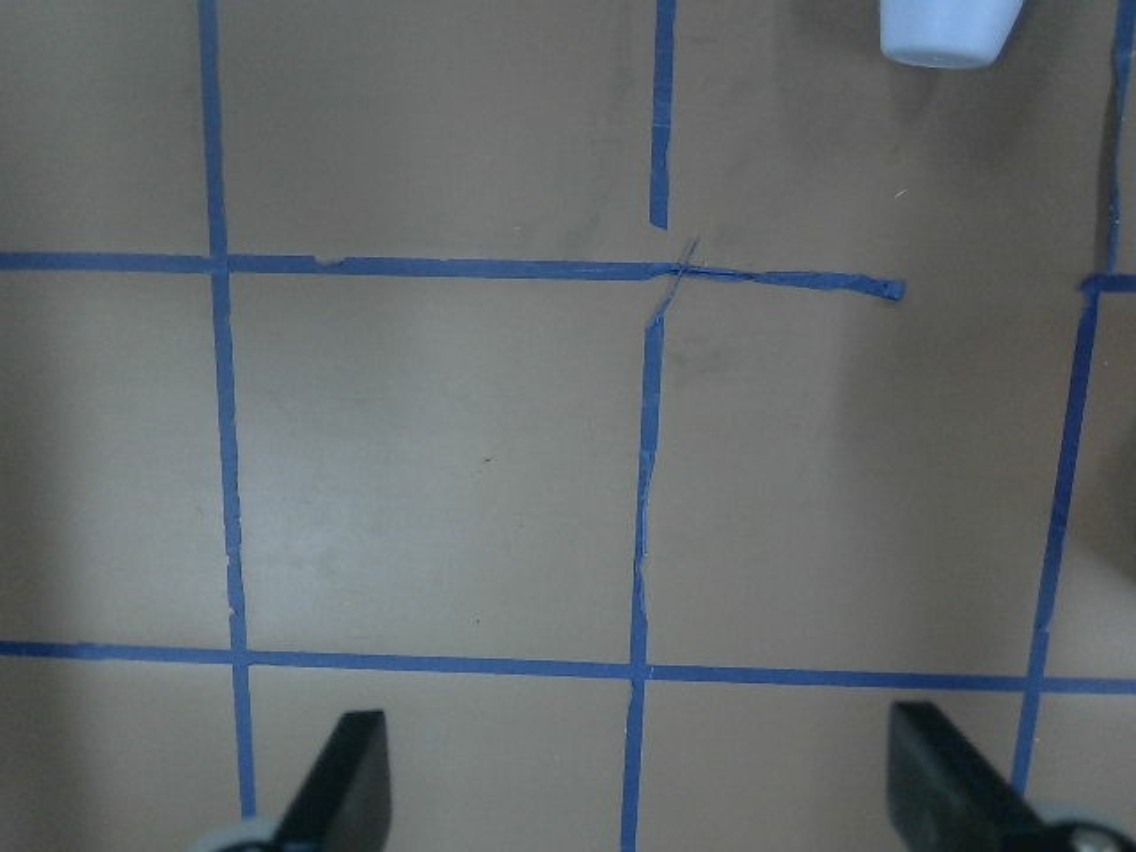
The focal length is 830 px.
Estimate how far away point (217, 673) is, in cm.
51.7
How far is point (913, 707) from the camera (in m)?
0.14
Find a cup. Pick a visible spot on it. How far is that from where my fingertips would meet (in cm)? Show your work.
Where the fingertips would meet: at (632, 723), depth ~ 16.0 cm
Cup: at (950, 25), depth ~ 37.8 cm
Ahead = object depth - fingertip depth = 37.8 - 16.0 = 21.8 cm
Right of the fingertips ~ 16.3 cm
Down from the fingertips ~ -24.2 cm
Straight-line distance = sqrt(ahead**2 + right**2 + down**2) = sqrt(21.8**2 + 16.3**2 + (-24.2)**2) = 36.4 cm
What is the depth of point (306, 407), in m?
0.48
